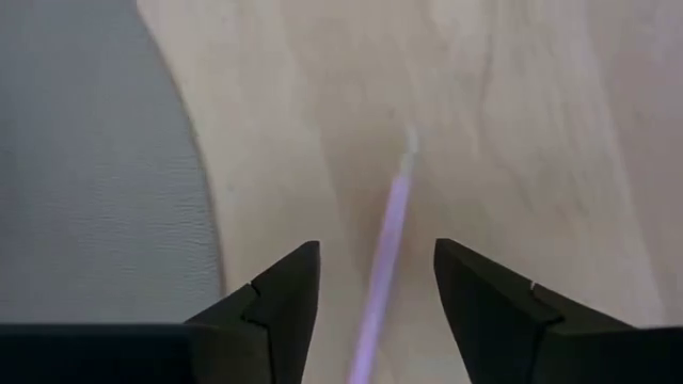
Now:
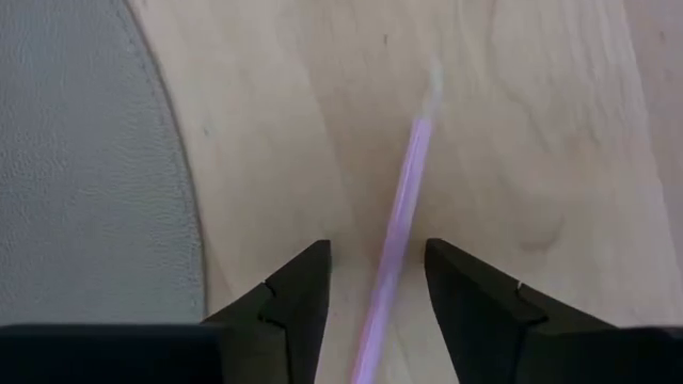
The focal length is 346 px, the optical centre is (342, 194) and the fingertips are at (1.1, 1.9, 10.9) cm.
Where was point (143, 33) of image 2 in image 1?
[184, 107]
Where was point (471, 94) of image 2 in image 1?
[463, 161]
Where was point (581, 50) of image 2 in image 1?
[566, 134]
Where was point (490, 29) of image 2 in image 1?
[480, 110]
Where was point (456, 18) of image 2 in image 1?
[451, 97]
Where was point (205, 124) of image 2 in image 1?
[230, 182]
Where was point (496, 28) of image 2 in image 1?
[485, 109]
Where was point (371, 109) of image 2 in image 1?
[374, 169]
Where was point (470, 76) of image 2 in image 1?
[463, 145]
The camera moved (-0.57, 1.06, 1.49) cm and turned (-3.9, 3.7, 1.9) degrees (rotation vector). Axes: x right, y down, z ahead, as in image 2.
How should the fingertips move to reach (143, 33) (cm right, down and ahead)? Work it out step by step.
Same point in image 1: (184, 107)
Lens distortion: small
With the camera's turn undone = (184, 107) rotated by (3.9, -3.7, -1.9) degrees = (149, 84)
Disparity in y = 84 - 33 = 51 px
Pixels from centre = 84 - 194 = -110 px
Depth = (focal length × move down - pixels from centre × move ahead) / disparity = (346 × 1.06 - (-110) × 1.49) / 51 = (366.76 - (-163.9)) / 51 = 530.66 / 51 = 10.4 cm
Right of the camera = (x - centre x) × depth / focal length = (143 - 342) × 10.4 / 346 = -6.0 cm
Down from the camera = (y - centre y) × depth / focal length = (33 - 194) × 10.4 / 346 = -4.8 cm
Offset = (right, down, depth) - fingertips = (-6.0, -4.8, 10.4) - (1.1, 1.9, 10.9) = (-7.1, -6.7, -0.5) cm
Between the fingers? no
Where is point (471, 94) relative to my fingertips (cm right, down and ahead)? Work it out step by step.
Same point in image 1: (463, 161)
Lens distortion: small
With the camera's turn undone = (463, 161) rotated by (3.9, -3.7, -1.9) degrees = (438, 134)
Disparity in y = 134 - 94 = 40 px
Pixels from centre = 134 - 194 = -60 px
Depth = (focal length × move down - pixels from centre × move ahead) / disparity = (346 × 1.06 - (-60) × 1.49) / 40 = (366.76 - (-89.4)) / 40 = 456.16 / 40 = 11.4 cm
Right of the camera = (x - centre x) × depth / focal length = (471 - 342) × 11.4 / 346 = 4.3 cm
Down from the camera = (y - centre y) × depth / focal length = (94 - 194) × 11.4 / 346 = -3.3 cm
Offset = (right, down, depth) - fingertips = (4.3, -3.3, 11.4) - (1.1, 1.9, 10.9) = (3.2, -5.2, 0.5) cm
Between the fingers? no
